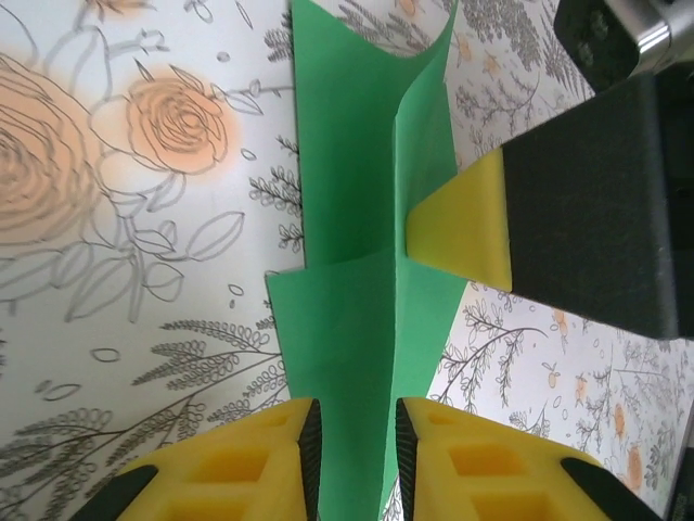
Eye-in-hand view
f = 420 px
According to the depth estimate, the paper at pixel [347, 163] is 148 millimeters from the camera.
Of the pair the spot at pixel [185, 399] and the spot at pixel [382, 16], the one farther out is the spot at pixel [382, 16].
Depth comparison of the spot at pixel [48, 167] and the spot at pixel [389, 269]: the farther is the spot at pixel [389, 269].
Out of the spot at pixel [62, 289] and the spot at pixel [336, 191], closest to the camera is the spot at pixel [62, 289].
